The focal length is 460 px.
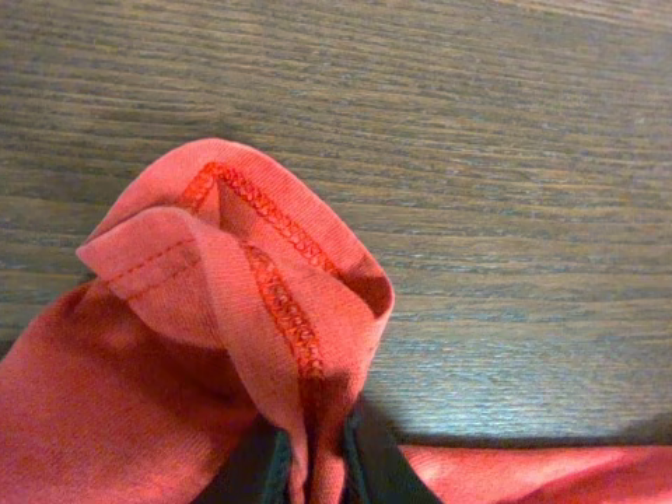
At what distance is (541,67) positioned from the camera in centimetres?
15.2

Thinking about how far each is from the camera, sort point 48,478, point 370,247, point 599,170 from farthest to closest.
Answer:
point 599,170
point 370,247
point 48,478

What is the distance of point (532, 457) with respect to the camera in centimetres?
13.7

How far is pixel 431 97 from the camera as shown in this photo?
141 mm

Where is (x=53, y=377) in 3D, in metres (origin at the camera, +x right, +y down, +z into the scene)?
(-0.064, 0.028, 0.099)

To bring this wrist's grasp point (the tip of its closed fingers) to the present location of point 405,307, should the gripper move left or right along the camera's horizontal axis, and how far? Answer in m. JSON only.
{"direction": "right", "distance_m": 0.024}

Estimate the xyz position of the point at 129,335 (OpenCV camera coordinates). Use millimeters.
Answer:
(-50, 20, 108)

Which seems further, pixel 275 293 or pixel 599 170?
pixel 599 170

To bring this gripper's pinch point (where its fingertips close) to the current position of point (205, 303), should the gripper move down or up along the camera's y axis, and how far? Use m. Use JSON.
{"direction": "up", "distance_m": 0.022}

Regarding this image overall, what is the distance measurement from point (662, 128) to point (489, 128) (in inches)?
2.70

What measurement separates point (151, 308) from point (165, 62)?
6.7cm

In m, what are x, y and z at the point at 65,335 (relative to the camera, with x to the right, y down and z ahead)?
(-0.064, 0.020, 0.104)

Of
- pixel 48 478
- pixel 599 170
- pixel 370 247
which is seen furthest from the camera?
pixel 599 170

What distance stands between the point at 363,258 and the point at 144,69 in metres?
0.078

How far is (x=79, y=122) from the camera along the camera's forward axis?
11.6cm

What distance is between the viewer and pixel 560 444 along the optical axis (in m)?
0.143

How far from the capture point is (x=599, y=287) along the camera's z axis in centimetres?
15.1

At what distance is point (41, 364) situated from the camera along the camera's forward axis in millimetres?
100

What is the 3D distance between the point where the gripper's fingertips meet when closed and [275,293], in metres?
0.028

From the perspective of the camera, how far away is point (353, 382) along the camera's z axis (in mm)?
102

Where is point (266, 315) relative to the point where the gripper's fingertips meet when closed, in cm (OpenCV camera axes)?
(-1.2, -1.9, 0.8)

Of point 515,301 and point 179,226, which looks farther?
point 515,301

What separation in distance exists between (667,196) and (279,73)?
139mm

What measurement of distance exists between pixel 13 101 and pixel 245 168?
0.204 feet

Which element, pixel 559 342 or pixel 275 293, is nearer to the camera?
pixel 275 293

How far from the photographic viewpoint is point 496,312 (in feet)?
0.462

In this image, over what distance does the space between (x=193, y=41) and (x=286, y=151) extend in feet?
0.131
